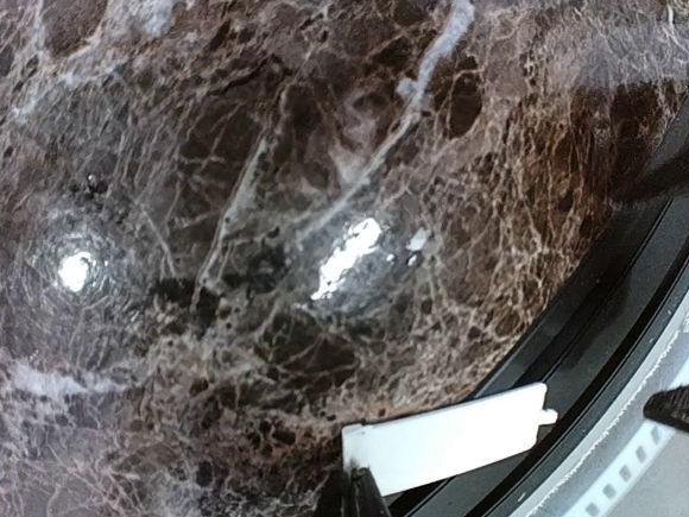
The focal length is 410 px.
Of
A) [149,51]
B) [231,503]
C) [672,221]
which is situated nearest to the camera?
[149,51]

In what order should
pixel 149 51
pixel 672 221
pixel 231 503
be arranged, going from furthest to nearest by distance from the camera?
pixel 672 221 → pixel 231 503 → pixel 149 51

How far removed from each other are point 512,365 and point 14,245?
12.3 cm

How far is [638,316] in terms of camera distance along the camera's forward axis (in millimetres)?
113

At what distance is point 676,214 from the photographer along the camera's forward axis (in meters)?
0.111

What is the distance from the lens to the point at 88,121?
0.214 ft

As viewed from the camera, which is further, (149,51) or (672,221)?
(672,221)

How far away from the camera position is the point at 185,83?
69mm

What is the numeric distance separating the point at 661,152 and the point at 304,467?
144 millimetres

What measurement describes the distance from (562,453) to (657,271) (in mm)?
71

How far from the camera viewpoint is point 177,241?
0.074 m

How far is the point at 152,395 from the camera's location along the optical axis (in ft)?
0.258

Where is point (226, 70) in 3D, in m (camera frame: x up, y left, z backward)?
(0.036, 0.023, -0.070)

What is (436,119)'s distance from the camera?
0.083 m

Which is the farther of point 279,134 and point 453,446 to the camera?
point 453,446

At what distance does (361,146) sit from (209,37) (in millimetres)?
38

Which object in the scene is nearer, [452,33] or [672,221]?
[452,33]

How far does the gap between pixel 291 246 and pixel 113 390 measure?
0.051 m

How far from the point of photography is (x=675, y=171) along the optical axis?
0.254 ft

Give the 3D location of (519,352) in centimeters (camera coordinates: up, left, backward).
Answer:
(-2.5, -4.7, -10.1)

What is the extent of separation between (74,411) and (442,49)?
11.6cm

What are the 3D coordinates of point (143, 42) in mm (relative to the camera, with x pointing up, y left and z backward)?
(42, 39, -65)

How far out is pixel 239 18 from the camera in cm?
6.9
